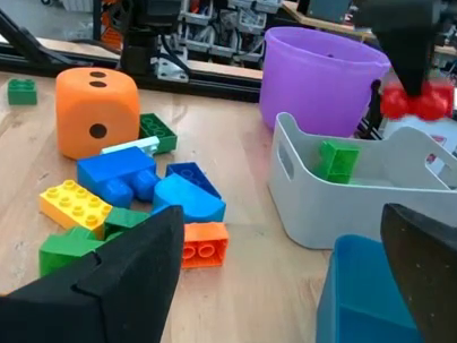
left or right the small green brick seen at 124,217 - Left.
depth at the small green brick seen at 124,217 - 28.9 cm.
